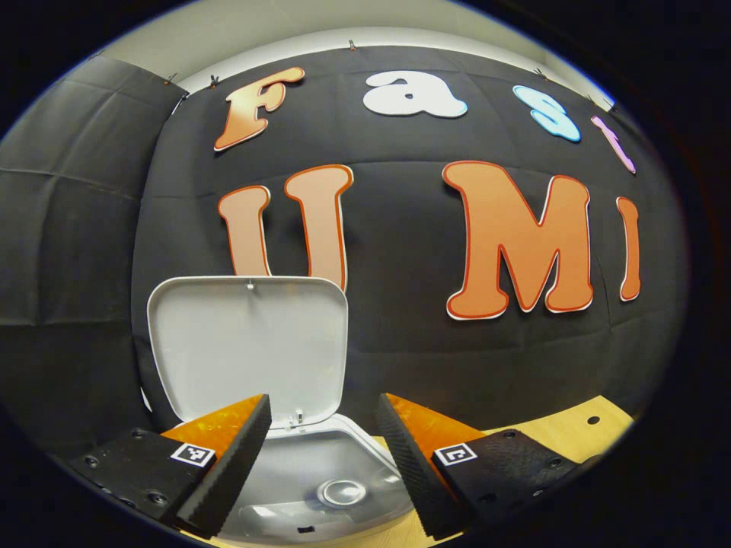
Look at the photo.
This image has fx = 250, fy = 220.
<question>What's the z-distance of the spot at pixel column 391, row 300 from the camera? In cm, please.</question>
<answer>42 centimeters</answer>
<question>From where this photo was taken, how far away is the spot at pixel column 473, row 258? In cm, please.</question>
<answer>40 centimeters</answer>
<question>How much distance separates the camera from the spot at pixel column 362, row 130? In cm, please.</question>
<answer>42 centimeters</answer>
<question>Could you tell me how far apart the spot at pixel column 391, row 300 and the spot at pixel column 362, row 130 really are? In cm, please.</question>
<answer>38 centimeters</answer>
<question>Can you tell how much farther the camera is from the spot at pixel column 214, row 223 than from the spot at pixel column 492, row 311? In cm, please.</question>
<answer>8 centimeters</answer>
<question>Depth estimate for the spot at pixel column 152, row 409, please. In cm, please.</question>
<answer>44 centimeters</answer>
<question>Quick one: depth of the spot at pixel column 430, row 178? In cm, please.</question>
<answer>40 centimeters</answer>
